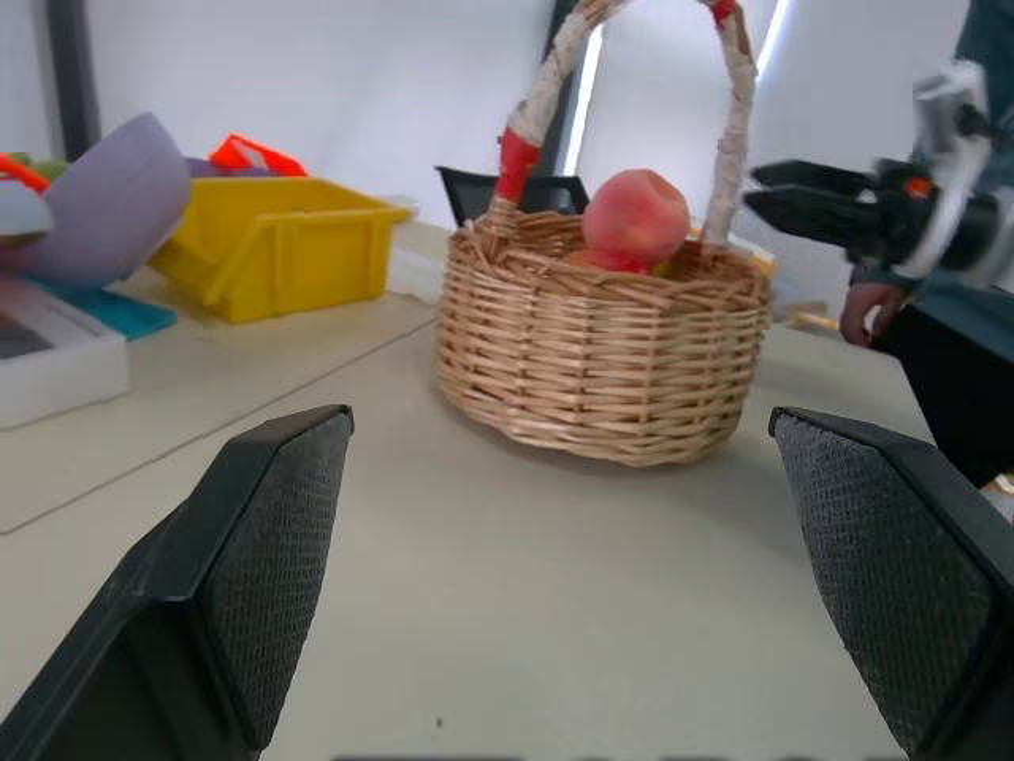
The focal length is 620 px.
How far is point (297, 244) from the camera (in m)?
0.476
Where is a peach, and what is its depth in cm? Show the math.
Pixel: (639, 214)
Endpoints: (593, 201), (688, 230)
Span in the image = √((688 - 593)² + (230 - 201)²) = 99 px
Actual span ≈ 6.3 cm
Depth = focal length × actual span / span in the image = 620 × 6.3 / 99 = 39.5 cm
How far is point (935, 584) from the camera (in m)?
0.065
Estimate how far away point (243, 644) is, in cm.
6.5
